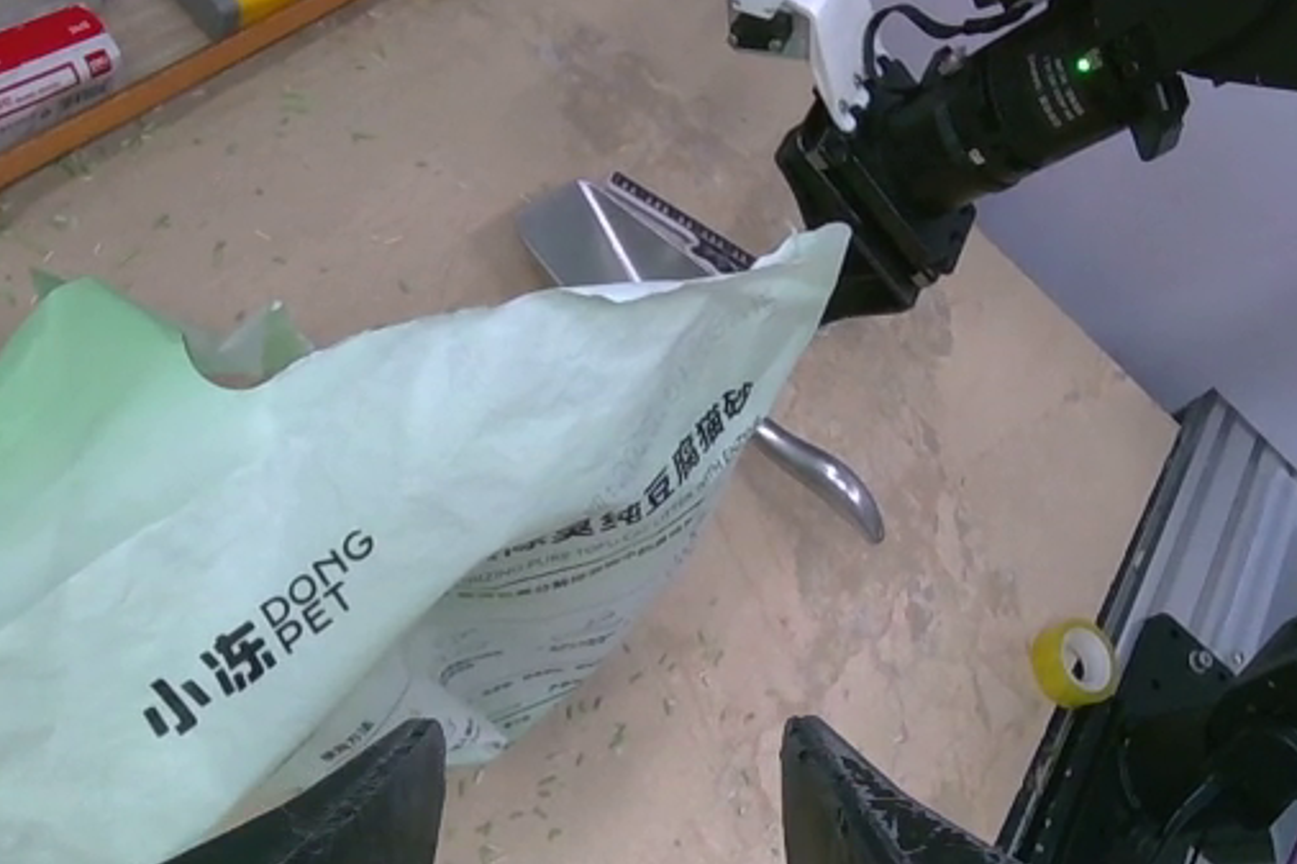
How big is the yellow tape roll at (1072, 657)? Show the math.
Physical size: about 4.7 cm
Edges: (1062, 620), (1086, 704)
Apparent size = sqrt((1086 - 1062)^2 + (704 - 620)^2) = 87 px
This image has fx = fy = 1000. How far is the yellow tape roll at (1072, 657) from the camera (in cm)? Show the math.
Depth = focal length * physical size / apparent size = 1000 * 4.7 / 87 = 54.0 cm
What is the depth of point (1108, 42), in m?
0.36
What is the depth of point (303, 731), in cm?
23.0
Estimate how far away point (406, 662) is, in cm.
28.9
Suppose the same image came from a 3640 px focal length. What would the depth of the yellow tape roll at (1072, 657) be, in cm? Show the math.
Depth = focal length * physical size / apparent size = 3640 * 4.7 / 87 = 196.6 cm
